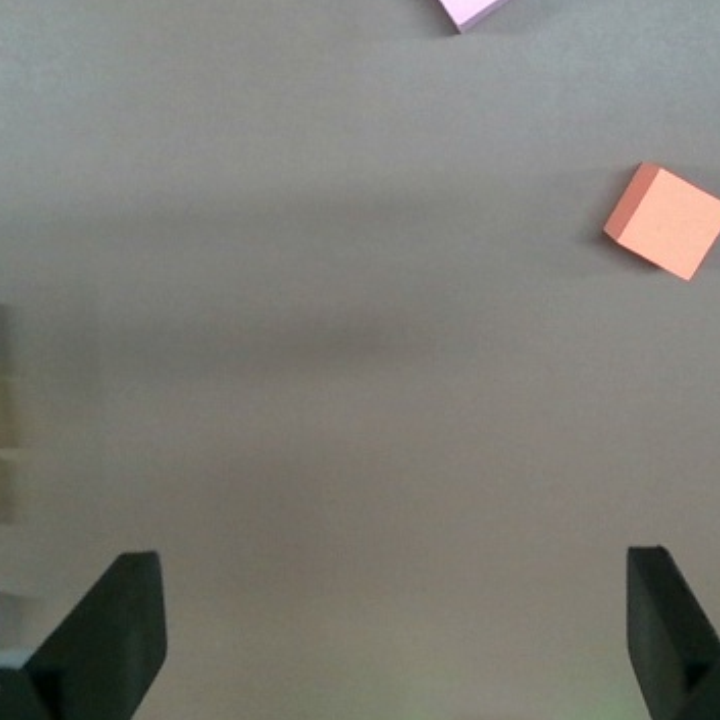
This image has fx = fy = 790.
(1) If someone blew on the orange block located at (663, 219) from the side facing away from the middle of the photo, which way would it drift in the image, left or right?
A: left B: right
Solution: A: left
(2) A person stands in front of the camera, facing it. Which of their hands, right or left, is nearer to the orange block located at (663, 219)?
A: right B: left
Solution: B: left
